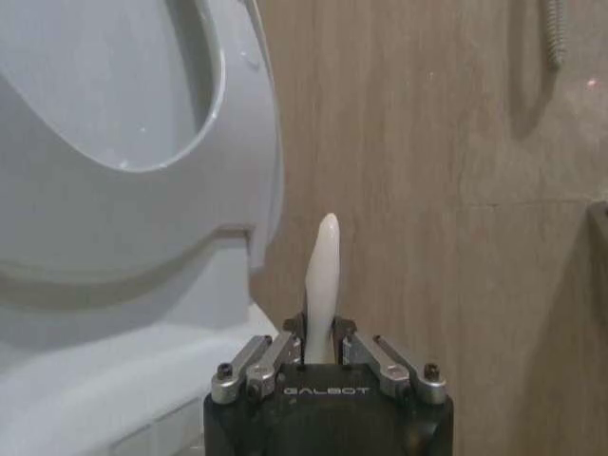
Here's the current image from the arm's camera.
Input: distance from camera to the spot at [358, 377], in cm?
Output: Around 13.0 cm.
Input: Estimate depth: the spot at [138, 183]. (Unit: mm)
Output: The spot at [138, 183] sits about 247 mm away.
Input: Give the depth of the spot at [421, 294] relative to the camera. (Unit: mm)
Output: Roughly 591 mm from the viewpoint.
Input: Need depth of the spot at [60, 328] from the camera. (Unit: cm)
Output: The depth is 23.0 cm.
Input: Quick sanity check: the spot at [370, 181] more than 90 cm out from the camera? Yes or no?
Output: No
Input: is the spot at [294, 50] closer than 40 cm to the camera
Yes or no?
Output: No
